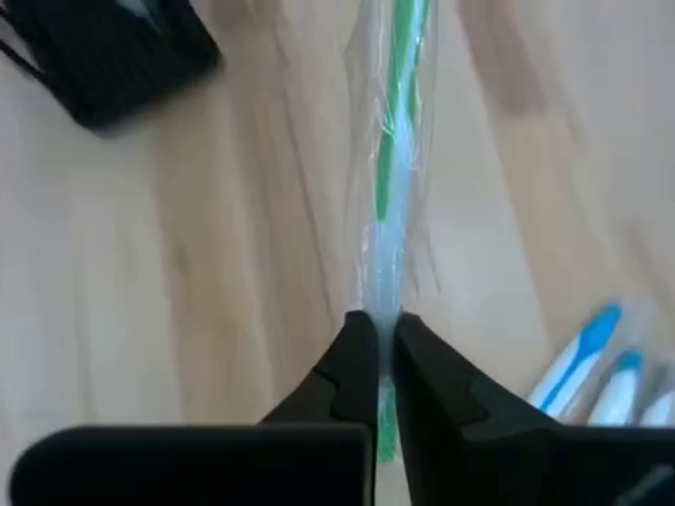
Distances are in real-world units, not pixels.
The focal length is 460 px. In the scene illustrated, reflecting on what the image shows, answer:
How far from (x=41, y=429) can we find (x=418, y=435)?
0.713 ft

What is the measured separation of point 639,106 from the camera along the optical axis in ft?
0.747

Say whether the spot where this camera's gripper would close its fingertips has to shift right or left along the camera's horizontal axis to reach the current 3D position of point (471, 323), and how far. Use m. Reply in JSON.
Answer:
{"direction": "right", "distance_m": 0.052}

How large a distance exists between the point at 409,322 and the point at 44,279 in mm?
210

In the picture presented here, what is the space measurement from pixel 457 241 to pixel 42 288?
0.685ft

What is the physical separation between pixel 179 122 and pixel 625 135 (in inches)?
8.99

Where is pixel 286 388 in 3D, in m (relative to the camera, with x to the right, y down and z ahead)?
(-0.024, 0.064, 0.214)

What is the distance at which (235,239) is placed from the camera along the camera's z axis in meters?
0.228

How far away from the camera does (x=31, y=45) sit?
0.757ft

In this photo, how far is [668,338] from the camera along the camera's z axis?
0.682ft

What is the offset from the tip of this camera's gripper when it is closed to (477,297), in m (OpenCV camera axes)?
(0.055, 0.002, 0.107)

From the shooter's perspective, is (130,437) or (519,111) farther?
(519,111)

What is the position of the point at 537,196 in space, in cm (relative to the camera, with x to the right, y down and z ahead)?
(9.9, -2.8, 22.3)

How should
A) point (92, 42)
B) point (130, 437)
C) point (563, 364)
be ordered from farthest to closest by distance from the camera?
point (92, 42), point (563, 364), point (130, 437)

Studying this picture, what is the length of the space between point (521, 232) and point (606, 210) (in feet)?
0.142

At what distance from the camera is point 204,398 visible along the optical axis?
0.707 ft

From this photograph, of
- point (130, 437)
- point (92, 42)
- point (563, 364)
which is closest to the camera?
point (130, 437)

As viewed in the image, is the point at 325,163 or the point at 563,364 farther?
the point at 325,163

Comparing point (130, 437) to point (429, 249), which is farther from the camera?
point (429, 249)

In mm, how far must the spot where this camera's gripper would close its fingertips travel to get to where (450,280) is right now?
118

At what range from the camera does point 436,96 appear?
23.5cm

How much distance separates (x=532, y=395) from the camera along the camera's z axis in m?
0.206

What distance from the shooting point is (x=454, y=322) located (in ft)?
0.705

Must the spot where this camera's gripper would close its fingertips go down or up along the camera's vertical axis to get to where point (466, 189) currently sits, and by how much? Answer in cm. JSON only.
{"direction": "up", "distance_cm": 5.0}

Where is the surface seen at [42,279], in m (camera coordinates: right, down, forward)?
(-0.149, 0.013, 0.230)

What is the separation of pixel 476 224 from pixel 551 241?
0.037 m

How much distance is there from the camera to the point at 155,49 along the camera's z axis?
230 mm
